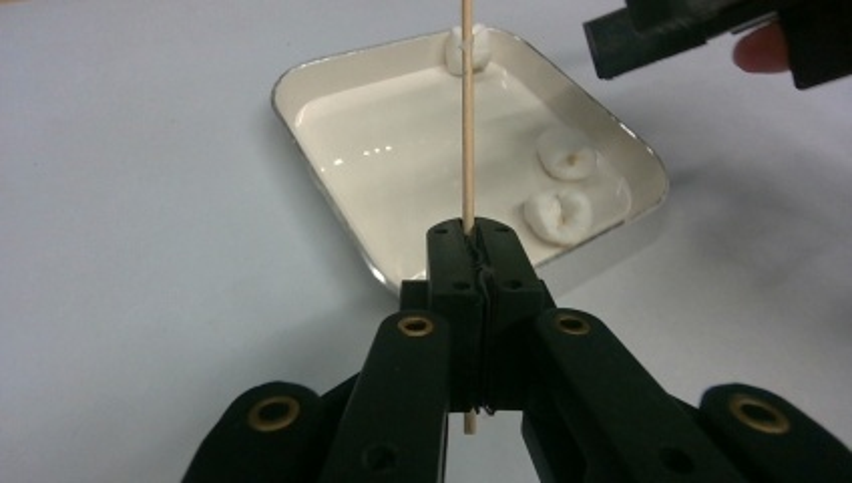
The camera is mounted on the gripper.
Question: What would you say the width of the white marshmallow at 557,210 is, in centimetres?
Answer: It measures about 2.8 cm.

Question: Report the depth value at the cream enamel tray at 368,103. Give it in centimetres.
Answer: The depth is 23.3 cm.

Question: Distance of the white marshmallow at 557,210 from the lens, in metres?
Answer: That's 0.183 m.

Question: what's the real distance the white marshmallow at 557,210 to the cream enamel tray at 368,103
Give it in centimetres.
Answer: Roughly 11.6 cm in a straight line.

